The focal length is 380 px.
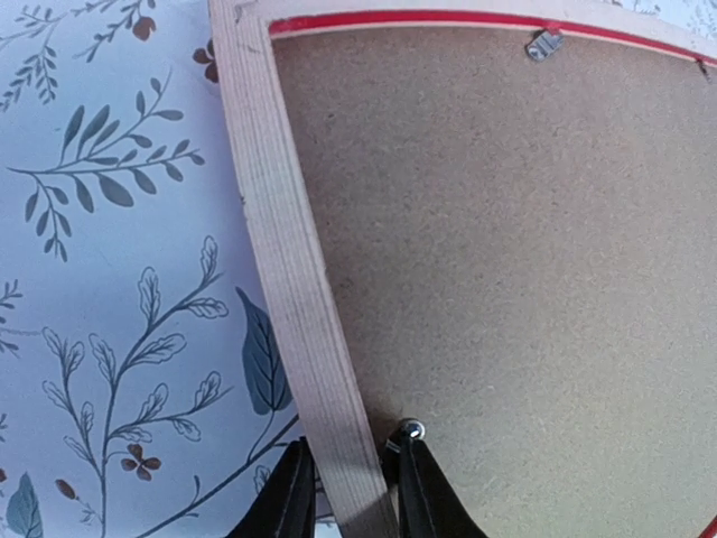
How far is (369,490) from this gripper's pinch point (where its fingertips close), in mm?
10

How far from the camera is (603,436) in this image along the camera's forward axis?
11.4cm

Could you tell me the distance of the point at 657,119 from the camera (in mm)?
125

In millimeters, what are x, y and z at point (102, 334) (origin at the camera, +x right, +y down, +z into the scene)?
(-71, 20, 90)

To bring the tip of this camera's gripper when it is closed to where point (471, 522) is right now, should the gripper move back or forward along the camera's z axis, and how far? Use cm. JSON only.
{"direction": "back", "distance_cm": 3.7}

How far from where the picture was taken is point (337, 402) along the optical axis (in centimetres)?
9.0

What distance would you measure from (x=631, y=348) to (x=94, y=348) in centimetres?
18.1

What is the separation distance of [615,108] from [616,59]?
0.027 meters

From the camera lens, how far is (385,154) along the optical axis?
0.103 metres

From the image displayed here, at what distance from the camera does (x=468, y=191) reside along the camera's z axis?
10.7 centimetres

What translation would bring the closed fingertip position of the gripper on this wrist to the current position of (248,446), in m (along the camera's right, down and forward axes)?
(-0.031, 0.000, 0.003)

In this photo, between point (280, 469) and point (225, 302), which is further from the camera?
point (225, 302)

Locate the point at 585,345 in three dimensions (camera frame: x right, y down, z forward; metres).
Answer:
(0.079, 0.028, 0.113)

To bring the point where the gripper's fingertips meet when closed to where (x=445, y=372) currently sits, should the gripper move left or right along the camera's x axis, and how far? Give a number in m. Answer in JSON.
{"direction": "right", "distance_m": 0.025}

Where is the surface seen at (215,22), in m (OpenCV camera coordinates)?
(-0.039, -0.068, 0.088)

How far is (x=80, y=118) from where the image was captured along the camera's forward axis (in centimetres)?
9.1

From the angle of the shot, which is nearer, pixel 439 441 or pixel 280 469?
pixel 280 469

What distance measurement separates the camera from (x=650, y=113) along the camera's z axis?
0.124 m

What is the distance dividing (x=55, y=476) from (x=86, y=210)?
8.6 centimetres

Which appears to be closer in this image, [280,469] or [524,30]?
[280,469]

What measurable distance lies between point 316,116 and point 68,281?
86mm

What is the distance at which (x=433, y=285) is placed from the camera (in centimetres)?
10.5

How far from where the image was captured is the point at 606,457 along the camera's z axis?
115mm

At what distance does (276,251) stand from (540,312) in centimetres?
8.1

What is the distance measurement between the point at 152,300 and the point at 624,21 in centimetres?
21.1
